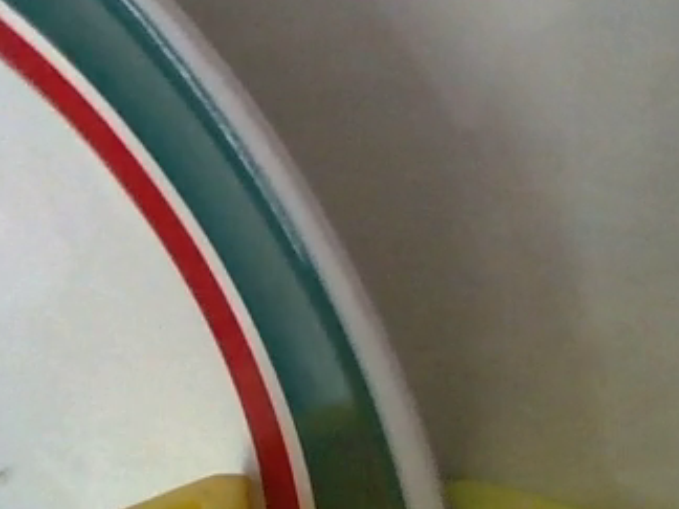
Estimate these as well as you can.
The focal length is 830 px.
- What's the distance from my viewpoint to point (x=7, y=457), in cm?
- about 11.7cm
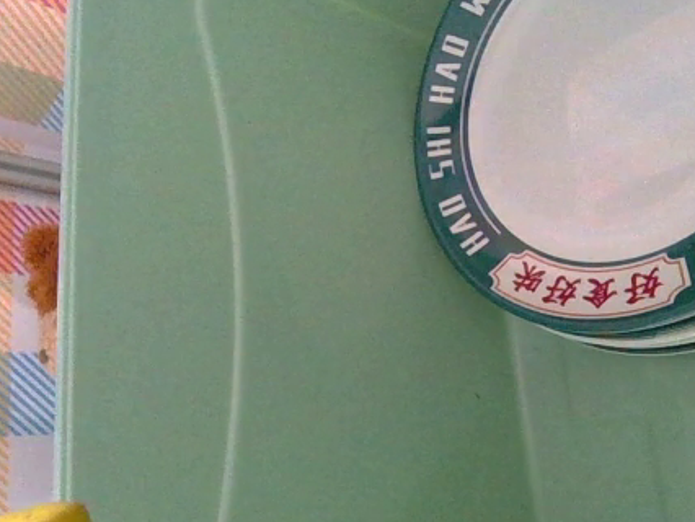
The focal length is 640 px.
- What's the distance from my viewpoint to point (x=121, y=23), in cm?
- about 22.1cm
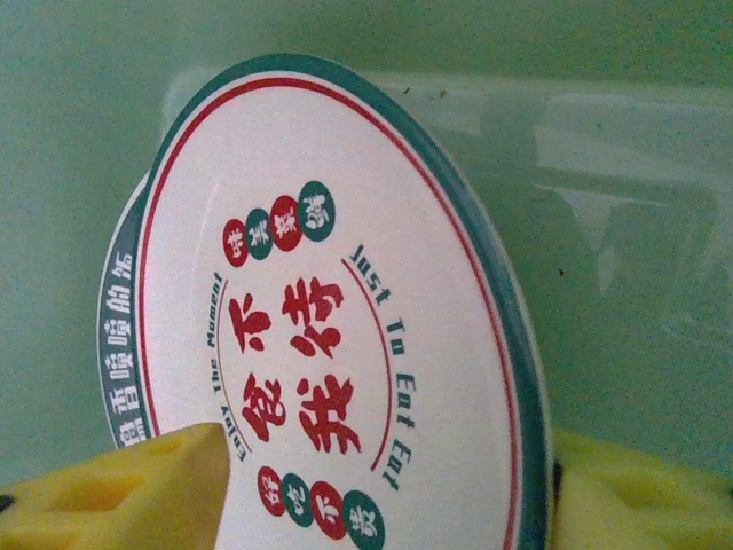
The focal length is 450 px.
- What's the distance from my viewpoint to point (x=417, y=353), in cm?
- about 8.2cm
